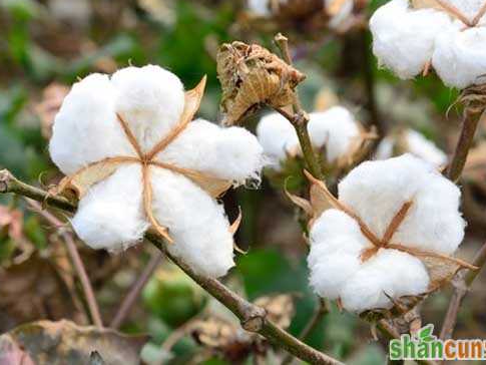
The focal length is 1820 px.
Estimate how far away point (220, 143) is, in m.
0.710
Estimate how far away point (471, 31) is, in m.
0.734
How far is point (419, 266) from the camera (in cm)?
71.5
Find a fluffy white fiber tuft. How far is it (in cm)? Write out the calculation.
Location: (378, 213)
Opposite edges: (324, 295), (440, 174)
Size in the image = sqrt((440 - 324)**2 + (295 - 174)**2) = 168 px
True size ~ 6.6 cm
Depth = focal length * true size / size in the image = 1820 * 6.6 / 168 = 71.5 cm
